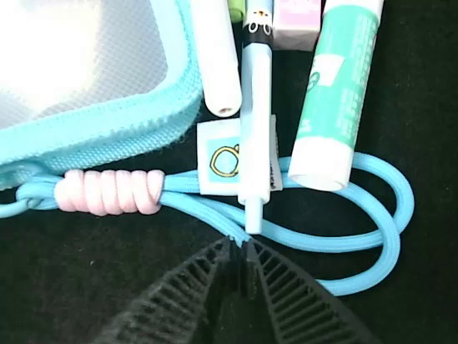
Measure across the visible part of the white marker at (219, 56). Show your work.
Physical size ≈ 1.3 cm
Edges: (197, 60), (236, 54)
Apparent size = √((236 - 197)² + (60 - 54)²) = 39 px
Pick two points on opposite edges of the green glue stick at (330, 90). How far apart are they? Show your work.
Physical size ≈ 1.9 cm
Edges: (307, 86), (364, 97)
Apparent size = √((364 - 307)² + (97 - 86)²) = 58 px
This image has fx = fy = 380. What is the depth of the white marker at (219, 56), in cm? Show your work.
Distance = focal length · physical size / apparent size = 380 · 1.3 / 39 = 12.7 cm
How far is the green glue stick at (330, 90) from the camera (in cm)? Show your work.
Distance = focal length · physical size / apparent size = 380 · 1.9 / 58 = 12.4 cm
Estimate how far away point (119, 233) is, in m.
0.140
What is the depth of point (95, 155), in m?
0.137
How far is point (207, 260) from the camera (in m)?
0.115
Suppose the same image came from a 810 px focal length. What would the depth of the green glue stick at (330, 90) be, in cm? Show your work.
Distance = focal length · physical size / apparent size = 810 · 1.9 / 58 = 26.5 cm
